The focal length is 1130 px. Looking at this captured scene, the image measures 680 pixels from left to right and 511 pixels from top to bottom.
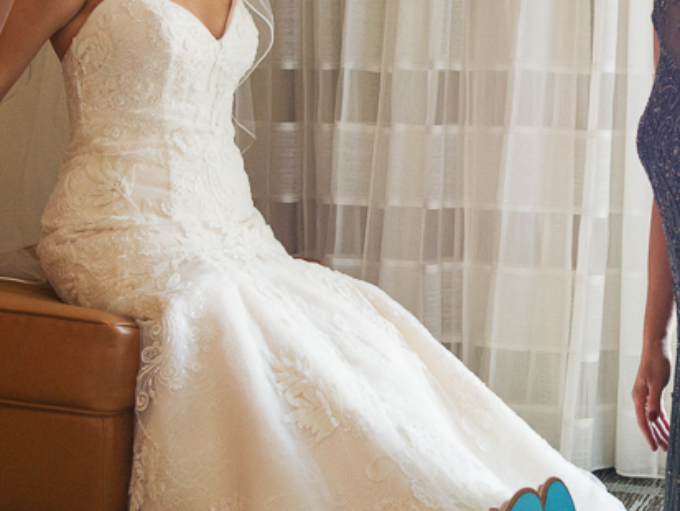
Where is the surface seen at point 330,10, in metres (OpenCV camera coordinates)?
(-0.02, -0.64, 2.99)

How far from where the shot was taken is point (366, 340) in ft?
6.92

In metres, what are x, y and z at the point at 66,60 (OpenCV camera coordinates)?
(-0.53, -0.39, 2.32)

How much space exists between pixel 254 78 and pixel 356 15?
0.36m

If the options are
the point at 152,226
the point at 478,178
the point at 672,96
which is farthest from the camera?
the point at 478,178

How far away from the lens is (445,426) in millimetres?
2042

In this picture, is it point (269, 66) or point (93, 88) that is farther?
point (269, 66)

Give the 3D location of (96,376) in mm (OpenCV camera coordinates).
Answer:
(-394, 197, 1970)

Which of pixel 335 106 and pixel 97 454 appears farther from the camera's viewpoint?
pixel 335 106

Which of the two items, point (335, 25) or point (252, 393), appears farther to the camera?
point (335, 25)

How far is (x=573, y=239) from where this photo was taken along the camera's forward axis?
110 inches

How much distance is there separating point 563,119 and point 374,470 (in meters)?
1.22

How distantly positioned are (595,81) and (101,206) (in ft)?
3.87

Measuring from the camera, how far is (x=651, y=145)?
5.98 ft

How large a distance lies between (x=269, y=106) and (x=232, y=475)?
4.52 ft

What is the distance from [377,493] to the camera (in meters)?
1.83

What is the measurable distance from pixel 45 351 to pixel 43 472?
0.66ft

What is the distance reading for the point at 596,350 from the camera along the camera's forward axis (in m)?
2.72

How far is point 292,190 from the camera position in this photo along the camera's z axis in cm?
307

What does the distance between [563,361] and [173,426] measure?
1.20 m

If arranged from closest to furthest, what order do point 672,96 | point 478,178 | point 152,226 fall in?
point 672,96 → point 152,226 → point 478,178

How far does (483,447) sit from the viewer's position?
2.09 meters

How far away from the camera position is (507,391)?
2852mm
